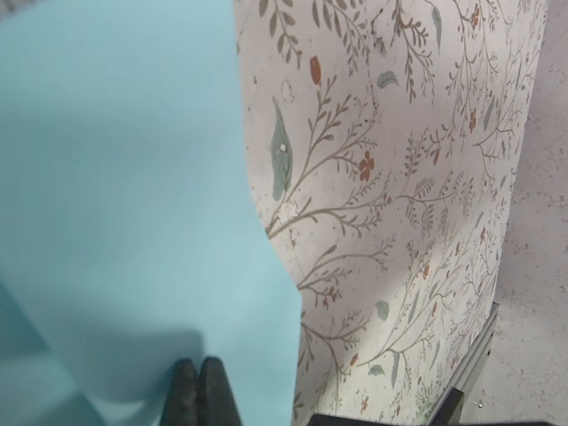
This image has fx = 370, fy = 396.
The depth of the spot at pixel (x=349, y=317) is 20.2 cm.
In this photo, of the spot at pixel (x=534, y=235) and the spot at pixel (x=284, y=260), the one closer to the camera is the spot at pixel (x=284, y=260).
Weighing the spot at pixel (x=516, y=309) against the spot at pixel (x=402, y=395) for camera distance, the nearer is the spot at pixel (x=402, y=395).
